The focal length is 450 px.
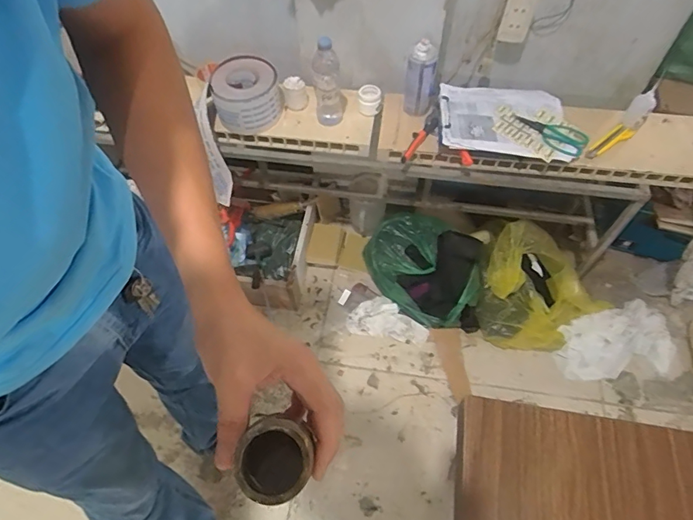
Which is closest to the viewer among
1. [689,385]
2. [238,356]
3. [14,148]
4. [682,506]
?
[14,148]

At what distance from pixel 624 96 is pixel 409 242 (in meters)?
0.703

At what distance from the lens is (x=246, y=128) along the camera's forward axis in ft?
3.571

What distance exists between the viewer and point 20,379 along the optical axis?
487mm

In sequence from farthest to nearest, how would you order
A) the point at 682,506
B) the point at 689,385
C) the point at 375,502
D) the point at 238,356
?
the point at 689,385
the point at 375,502
the point at 682,506
the point at 238,356

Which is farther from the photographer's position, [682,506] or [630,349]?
[630,349]

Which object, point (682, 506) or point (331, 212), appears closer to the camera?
point (682, 506)

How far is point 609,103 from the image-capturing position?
4.071 feet

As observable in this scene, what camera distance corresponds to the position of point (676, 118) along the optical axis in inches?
42.54

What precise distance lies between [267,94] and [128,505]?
85.9 cm

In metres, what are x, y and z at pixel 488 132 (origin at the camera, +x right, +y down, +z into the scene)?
(0.332, -0.299, 1.046)

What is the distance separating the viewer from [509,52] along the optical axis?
1.174 m

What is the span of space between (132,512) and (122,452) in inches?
5.09

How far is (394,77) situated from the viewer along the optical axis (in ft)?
3.742

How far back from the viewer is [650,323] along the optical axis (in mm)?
1341

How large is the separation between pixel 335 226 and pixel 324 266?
140mm

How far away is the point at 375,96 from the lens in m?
1.116

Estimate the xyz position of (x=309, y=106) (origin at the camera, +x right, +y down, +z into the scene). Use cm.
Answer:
(-9.7, -40.8, 118.9)

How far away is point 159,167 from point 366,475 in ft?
3.320

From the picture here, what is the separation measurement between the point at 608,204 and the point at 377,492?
1.177 metres

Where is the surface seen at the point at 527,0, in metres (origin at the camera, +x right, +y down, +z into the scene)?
(0.418, -0.600, 1.031)

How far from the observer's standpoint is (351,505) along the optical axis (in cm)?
110.4

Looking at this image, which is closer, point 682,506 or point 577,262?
point 682,506
